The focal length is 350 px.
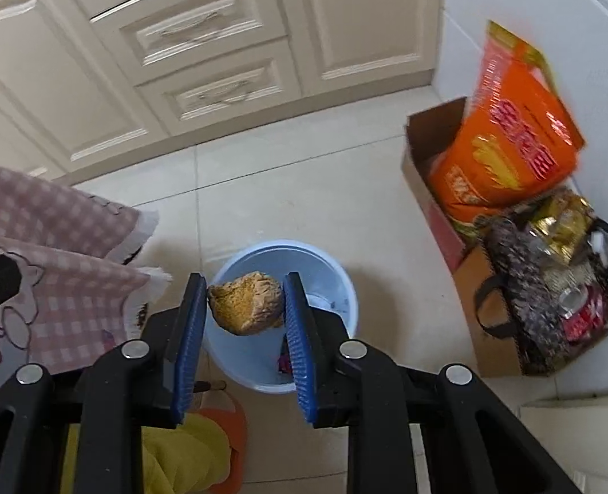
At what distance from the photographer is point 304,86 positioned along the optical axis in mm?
882

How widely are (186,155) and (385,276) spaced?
26.82 inches

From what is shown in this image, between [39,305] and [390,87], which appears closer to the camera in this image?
[39,305]

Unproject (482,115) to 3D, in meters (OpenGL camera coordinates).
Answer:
(0.349, 0.230, -0.580)

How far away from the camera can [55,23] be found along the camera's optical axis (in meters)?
0.51

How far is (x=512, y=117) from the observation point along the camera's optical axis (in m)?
0.54

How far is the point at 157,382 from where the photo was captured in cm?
7.3

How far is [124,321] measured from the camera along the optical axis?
35.5cm

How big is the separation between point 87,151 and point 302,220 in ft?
2.27

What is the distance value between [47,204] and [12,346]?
0.659 feet

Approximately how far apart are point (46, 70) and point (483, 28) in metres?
1.03

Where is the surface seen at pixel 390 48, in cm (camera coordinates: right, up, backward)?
(24.8, 50.7, -81.3)

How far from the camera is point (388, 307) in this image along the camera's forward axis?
0.78 meters

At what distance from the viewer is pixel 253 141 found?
996mm

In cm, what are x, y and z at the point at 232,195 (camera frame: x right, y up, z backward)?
(-19.5, 14.0, -94.2)

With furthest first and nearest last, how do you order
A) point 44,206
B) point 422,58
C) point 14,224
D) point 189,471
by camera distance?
point 422,58, point 189,471, point 44,206, point 14,224

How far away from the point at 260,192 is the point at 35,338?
76.1cm

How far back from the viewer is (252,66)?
783 millimetres

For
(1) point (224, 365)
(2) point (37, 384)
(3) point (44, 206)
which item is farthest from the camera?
(1) point (224, 365)

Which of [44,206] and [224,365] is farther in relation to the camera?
[224,365]

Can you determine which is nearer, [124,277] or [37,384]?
[37,384]

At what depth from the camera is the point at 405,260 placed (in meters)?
0.81

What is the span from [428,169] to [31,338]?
2.708 feet
